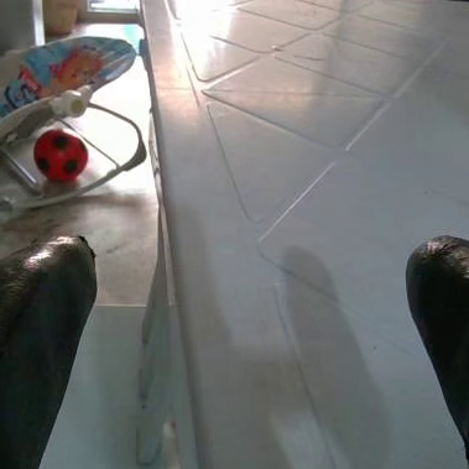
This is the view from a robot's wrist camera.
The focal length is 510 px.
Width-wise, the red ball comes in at 0.14 m.
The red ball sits 1.31 m from the camera.
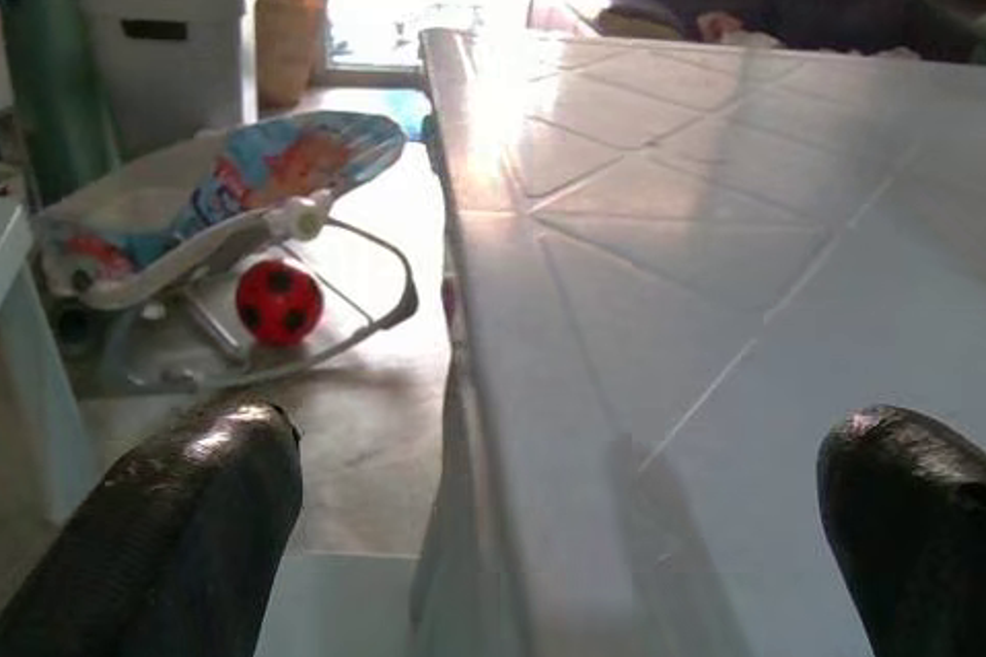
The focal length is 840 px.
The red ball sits 1.35 m from the camera.
